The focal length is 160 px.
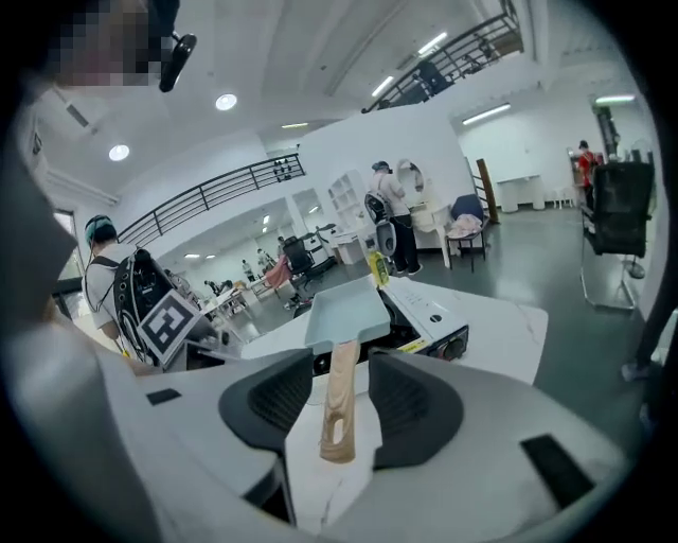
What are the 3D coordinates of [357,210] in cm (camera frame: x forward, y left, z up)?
(322.4, -36.5, 119.7)

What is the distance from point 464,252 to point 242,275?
6.24 metres

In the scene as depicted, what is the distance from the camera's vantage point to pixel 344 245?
3.45 m

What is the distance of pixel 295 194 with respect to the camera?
4562mm

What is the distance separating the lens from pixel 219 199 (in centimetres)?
354.5

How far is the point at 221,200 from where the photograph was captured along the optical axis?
3.58 m

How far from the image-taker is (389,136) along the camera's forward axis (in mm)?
2024

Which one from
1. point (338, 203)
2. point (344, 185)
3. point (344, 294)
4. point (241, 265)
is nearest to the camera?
point (344, 294)

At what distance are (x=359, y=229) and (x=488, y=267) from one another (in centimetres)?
218.6

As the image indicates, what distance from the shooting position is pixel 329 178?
12.140 feet

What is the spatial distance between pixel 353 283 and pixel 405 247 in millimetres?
1894

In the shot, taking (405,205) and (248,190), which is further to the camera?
(248,190)

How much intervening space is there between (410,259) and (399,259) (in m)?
0.19

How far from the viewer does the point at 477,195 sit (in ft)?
4.89

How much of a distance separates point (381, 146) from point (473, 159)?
2695 mm

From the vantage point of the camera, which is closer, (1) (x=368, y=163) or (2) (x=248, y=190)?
(1) (x=368, y=163)

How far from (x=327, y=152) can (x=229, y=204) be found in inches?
115.22

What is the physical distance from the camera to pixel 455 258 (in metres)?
1.98

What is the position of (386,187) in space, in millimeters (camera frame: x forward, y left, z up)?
(1817, -570, 997)

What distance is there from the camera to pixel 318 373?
26.5cm

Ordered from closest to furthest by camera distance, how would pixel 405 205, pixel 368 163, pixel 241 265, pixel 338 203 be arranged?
pixel 405 205 → pixel 368 163 → pixel 338 203 → pixel 241 265

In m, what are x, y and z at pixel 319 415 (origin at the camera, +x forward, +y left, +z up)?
(0.247, 0.041, -0.290)

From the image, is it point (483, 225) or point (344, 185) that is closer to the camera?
point (483, 225)
